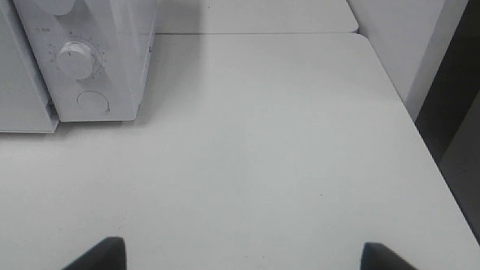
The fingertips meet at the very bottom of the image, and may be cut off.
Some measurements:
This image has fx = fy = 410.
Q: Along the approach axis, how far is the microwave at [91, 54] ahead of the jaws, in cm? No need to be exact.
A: about 34 centimetres
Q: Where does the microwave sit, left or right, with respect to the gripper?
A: left
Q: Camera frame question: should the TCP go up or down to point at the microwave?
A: up
